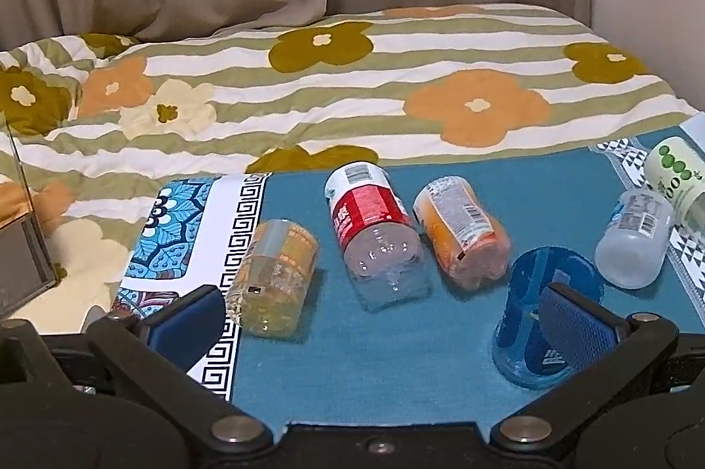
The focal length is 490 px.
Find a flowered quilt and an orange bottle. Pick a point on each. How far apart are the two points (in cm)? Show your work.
Flowered quilt: pixel (109, 118), depth: about 102.5 cm
Orange bottle: pixel (470, 242), depth: about 36.1 cm
Difference in the image plane: about 73.6 cm
Depth difference = 102.5 - 36.1 = 66.4 cm
Straight-line distance = sqrt(difference in the image plane^2 + depth difference^2) = sqrt(73.6^2 + 66.4^2) = 99.1 cm
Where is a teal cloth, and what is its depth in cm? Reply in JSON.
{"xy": [411, 363], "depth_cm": 34.4}
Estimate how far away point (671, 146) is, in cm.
43.4
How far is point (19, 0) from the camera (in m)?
1.195
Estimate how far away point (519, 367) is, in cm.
30.7
